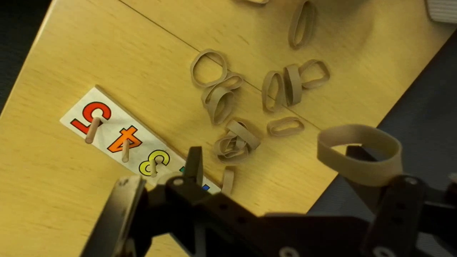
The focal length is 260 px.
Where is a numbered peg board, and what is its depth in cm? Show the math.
Position in the image: (121, 127)
Edge pixels: (77, 102), (163, 175)
Apparent size = sqrt((163 - 77)^2 + (175 - 102)^2) = 113 px
Real size ≈ 12.9 cm
Depth = focal length * real size / apparent size = 260 * 12.9 / 113 = 29.7 cm
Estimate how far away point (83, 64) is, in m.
0.267
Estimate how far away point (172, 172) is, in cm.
33.7
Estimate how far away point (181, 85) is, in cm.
30.5
